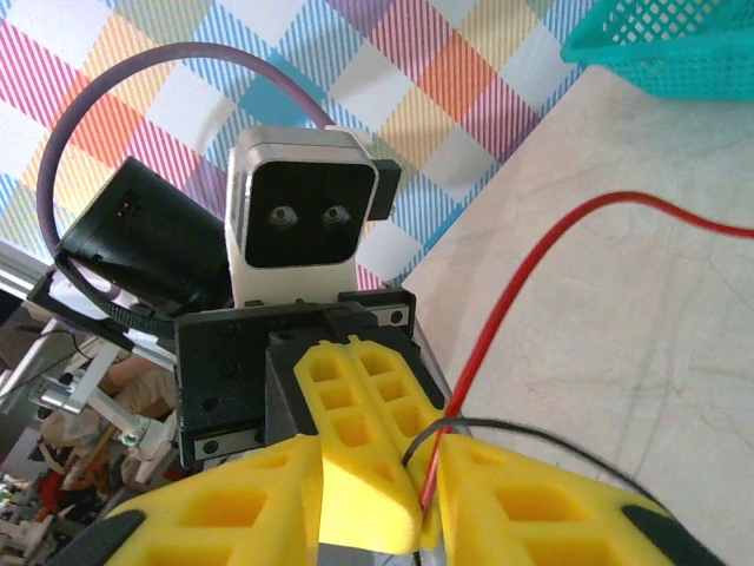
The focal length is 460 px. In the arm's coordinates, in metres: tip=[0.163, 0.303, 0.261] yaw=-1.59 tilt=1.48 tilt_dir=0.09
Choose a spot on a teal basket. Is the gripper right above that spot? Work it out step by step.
Teal basket: at (674, 47)
Where the gripper would land: below the image
Gap right in the image ≈ 0.166 m
Gap up in the image ≈ 0.305 m
Image right, in the arm's axes = (cos(yaw), sin(yaw)) = (cos(-1.59), sin(-1.59)) = (-0.019, -1.000)
Image up, in the arm's axes = (-sin(yaw), cos(yaw)) = (1.000, -0.019)
Move = gap right × image right + gap up × image up = 0.166 × (-0.019, -1.000) + 0.305 × (1.000, -0.019) = (0.302, -0.172) m
Goal = tip + move = (0.163, 0.303) + (0.302, -0.172) = (0.465, 0.131) m
Length of the move = √(0.302² + (-0.172)²) = 0.348 m
Lined up (within 0.02 m)? 0.348 ≥ 0.02, so no
